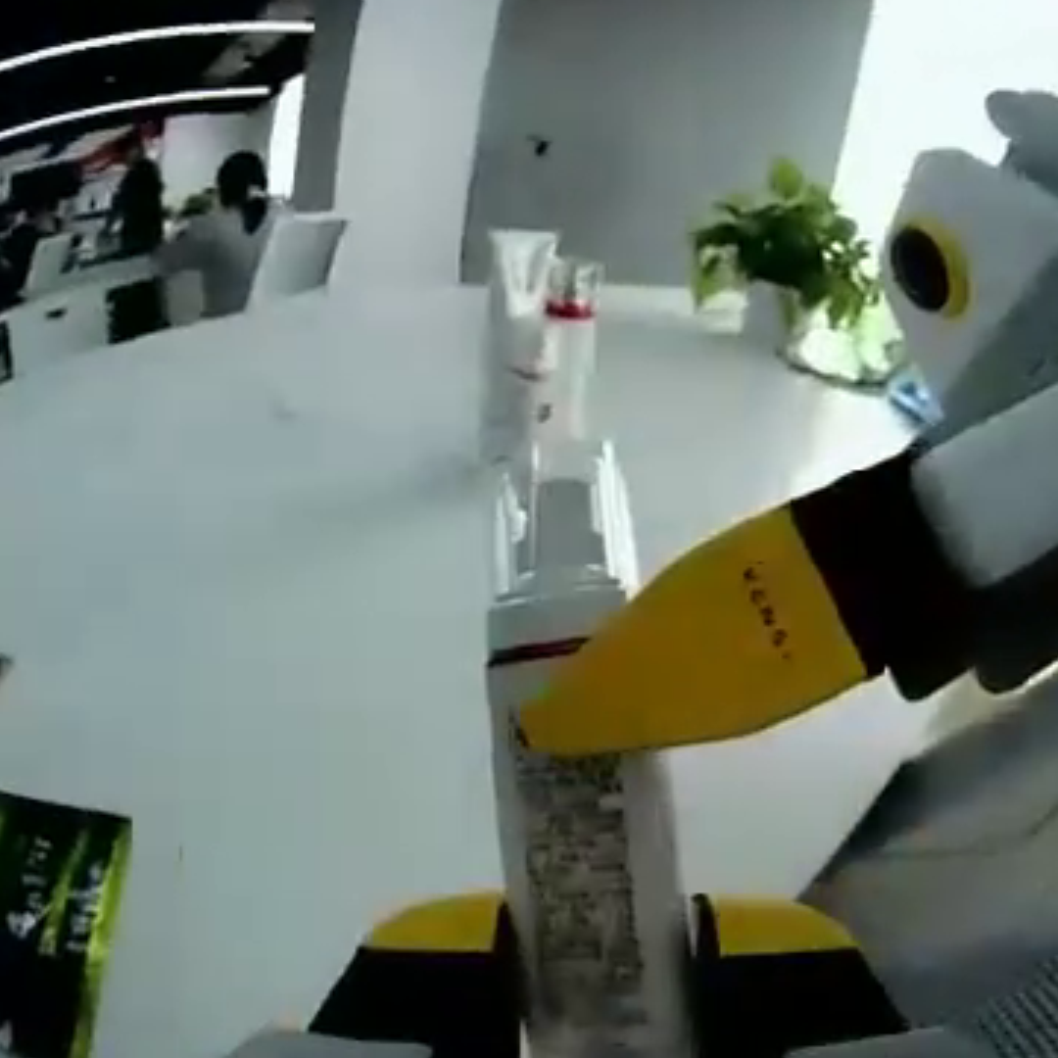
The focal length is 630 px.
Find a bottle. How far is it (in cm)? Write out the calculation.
Pixel: (586, 824)
Edge pixels: (496, 787), (665, 766)
Size in pixels = √((665 - 496)² + (787 - 766)²) = 170 px
Real size ≈ 2.7 cm
Distance from the camera = focal length · real size / size in pixels = 630 · 2.7 / 170 = 10.0 cm
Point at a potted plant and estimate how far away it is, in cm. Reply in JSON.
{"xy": [783, 245], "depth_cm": 95.6}
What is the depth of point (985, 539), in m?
0.07
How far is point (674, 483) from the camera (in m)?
0.50
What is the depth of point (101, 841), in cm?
17.5
